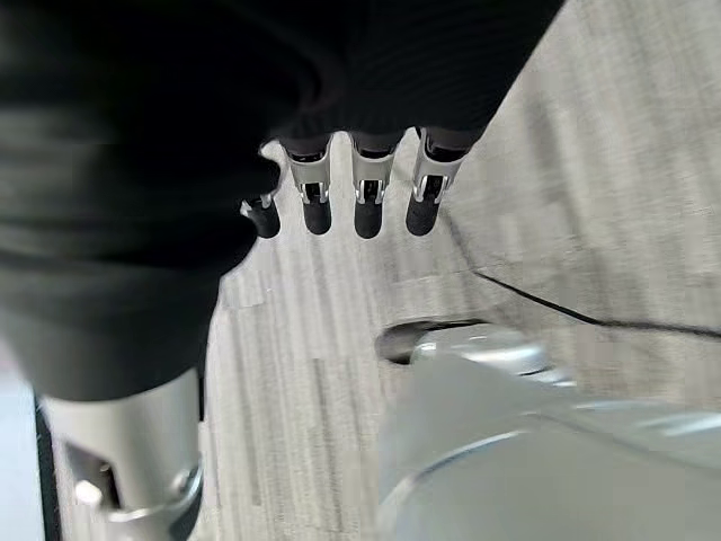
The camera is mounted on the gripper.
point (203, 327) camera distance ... 7.5 cm
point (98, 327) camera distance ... 6.0 cm
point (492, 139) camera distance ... 58.2 cm
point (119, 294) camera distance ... 5.9 cm
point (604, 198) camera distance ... 51.9 cm
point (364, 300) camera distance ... 68.3 cm
